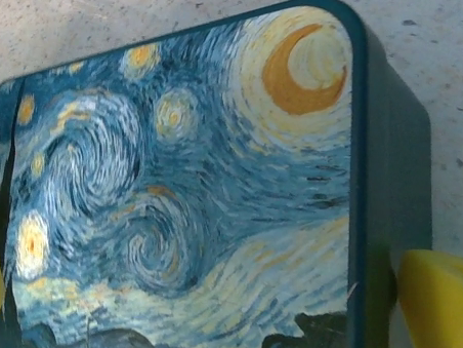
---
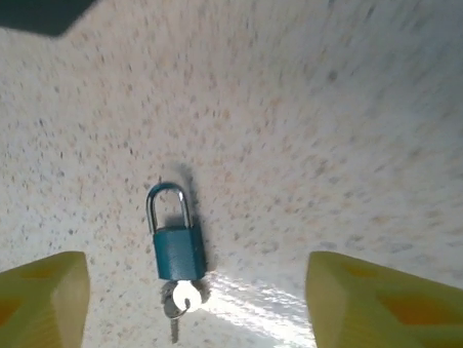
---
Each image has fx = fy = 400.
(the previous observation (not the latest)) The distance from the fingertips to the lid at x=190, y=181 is 0.02 m.
